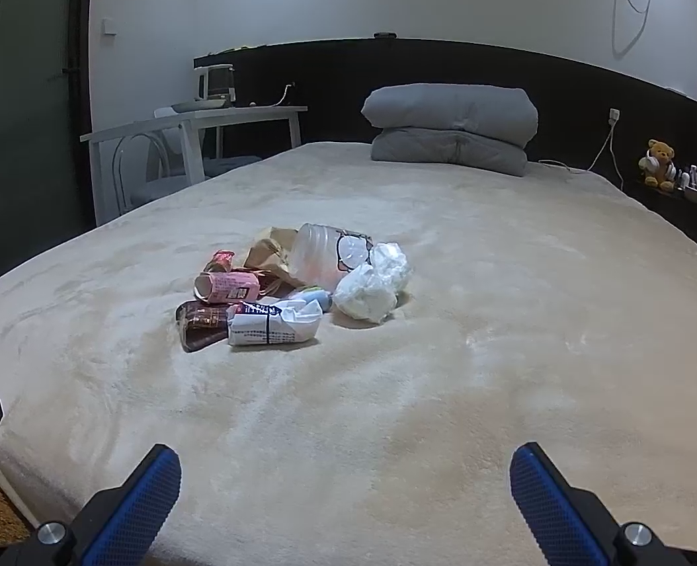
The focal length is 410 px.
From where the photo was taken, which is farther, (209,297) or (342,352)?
(209,297)

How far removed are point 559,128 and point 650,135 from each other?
0.533m

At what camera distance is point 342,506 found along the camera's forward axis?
22.4 cm

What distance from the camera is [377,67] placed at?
1869 millimetres

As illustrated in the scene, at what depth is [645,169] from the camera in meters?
1.603

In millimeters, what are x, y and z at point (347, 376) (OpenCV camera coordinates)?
(-1, 74, 315)

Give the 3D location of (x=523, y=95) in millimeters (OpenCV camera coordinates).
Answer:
(718, -801, 1453)

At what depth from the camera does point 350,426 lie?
0.274 metres

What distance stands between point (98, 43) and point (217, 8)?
88.2cm

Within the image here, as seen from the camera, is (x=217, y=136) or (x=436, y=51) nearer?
(x=436, y=51)

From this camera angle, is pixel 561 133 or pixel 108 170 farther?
pixel 561 133

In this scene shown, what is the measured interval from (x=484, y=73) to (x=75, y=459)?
210.6 centimetres

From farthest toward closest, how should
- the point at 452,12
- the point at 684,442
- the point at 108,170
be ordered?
the point at 452,12 → the point at 108,170 → the point at 684,442

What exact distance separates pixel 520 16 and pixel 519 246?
175.5 cm

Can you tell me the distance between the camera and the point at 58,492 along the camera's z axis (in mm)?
233

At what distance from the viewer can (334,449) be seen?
0.258 meters

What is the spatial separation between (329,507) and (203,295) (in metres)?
0.249

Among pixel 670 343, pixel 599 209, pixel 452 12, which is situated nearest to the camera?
pixel 670 343

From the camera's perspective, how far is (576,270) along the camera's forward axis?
1.746 ft

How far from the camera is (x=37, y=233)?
1.279 m

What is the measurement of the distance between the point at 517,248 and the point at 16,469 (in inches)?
27.64

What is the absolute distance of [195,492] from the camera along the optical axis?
234 mm

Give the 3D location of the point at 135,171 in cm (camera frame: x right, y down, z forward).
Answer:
(-95.1, -53.3, 161.7)
